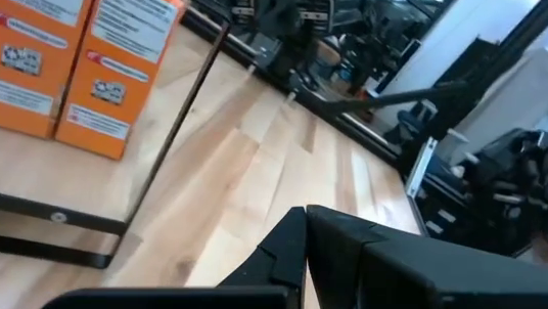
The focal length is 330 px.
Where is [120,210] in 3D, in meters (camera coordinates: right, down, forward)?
(-0.098, 0.036, 0.210)

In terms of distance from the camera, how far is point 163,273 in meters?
0.246

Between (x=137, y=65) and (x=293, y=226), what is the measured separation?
0.506 ft

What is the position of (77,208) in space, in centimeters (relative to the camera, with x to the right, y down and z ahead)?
(-11.6, 3.2, 19.3)

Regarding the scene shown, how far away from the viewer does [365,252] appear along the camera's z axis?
6.0cm

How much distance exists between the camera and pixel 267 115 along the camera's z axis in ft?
2.257

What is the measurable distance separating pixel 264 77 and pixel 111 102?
23.16 inches

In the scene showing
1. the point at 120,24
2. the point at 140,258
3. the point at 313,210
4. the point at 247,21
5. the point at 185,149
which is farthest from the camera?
the point at 247,21

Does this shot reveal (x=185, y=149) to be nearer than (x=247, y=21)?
Yes

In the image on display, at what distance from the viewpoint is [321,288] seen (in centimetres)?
8.0

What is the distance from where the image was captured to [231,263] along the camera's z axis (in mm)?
297

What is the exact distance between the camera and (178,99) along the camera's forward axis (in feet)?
1.650

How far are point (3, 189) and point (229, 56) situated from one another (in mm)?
624

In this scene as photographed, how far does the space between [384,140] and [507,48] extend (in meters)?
0.316

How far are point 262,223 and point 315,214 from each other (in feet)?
0.959

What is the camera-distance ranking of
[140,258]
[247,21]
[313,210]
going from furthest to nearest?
1. [247,21]
2. [140,258]
3. [313,210]

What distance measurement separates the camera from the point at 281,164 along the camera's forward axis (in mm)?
541

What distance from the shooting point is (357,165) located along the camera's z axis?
0.736 metres

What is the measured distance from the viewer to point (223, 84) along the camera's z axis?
695mm

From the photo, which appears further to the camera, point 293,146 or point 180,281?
point 293,146

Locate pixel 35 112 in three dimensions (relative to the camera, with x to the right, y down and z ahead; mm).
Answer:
(-143, -25, 197)

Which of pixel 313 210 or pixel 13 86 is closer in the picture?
pixel 313 210

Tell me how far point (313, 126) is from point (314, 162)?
202 millimetres
